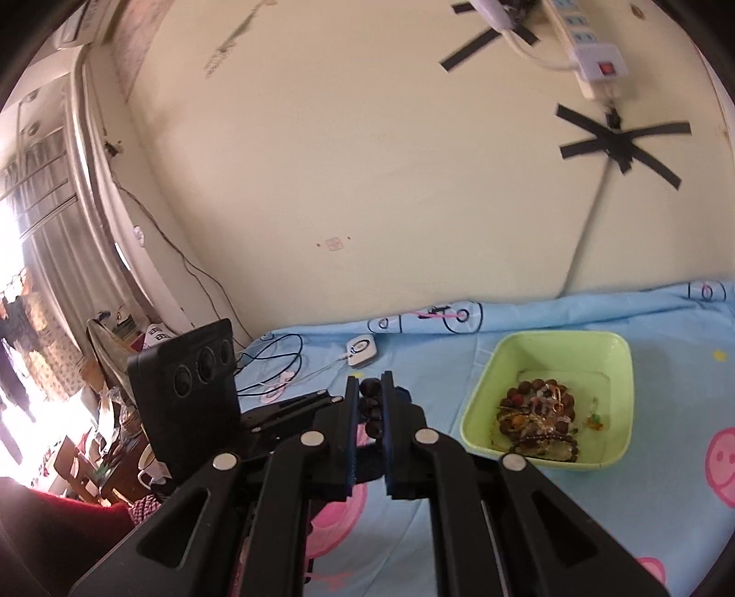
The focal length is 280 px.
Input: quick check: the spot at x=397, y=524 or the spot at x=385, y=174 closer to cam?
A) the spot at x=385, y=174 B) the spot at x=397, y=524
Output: B
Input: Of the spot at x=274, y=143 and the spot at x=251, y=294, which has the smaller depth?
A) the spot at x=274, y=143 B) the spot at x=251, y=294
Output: A
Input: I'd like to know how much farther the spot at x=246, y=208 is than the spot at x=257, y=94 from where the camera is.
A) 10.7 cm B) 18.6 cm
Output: B
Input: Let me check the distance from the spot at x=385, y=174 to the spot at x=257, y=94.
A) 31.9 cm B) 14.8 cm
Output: A
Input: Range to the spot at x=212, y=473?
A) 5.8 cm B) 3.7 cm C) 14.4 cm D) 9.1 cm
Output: A
